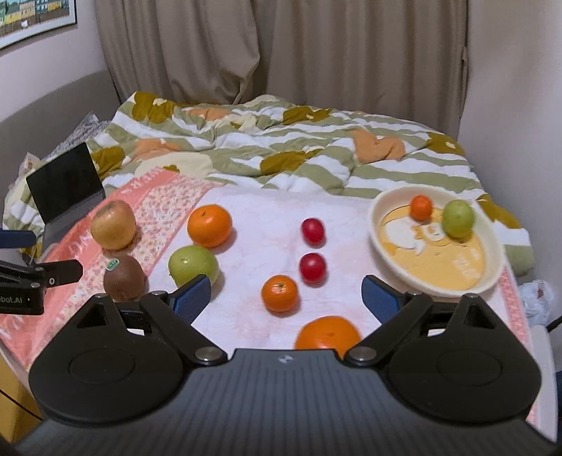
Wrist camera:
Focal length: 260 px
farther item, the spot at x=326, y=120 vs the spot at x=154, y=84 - The spot at x=154, y=84.
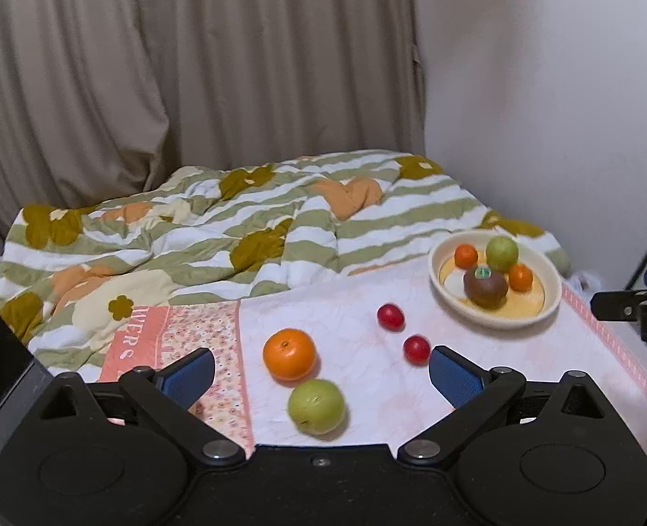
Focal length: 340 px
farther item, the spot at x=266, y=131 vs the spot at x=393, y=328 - The spot at x=266, y=131.
